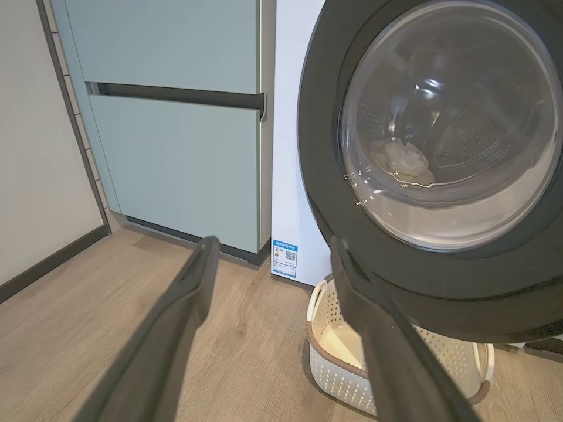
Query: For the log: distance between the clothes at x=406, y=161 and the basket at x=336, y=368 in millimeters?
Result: 374 mm
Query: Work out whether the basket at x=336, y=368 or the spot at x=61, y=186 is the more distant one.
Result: the spot at x=61, y=186
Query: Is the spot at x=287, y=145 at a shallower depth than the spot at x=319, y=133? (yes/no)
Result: no
